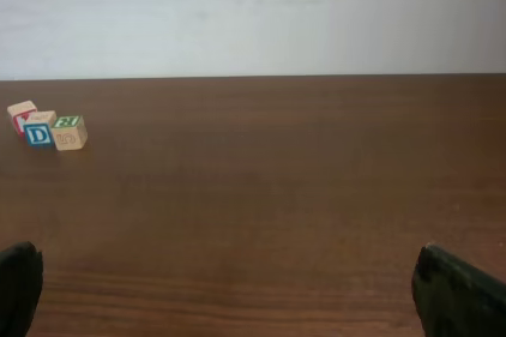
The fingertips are 16.8 cm off the table.
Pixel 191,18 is 9.3 cm above the table.
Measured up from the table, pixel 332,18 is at 8.7 cm.
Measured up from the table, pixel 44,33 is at 7.7 cm.
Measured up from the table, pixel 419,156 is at 0.0 cm.
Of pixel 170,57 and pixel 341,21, pixel 341,21 is higher.
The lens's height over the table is 24.5 cm.
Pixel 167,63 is 2.1 cm above the table.
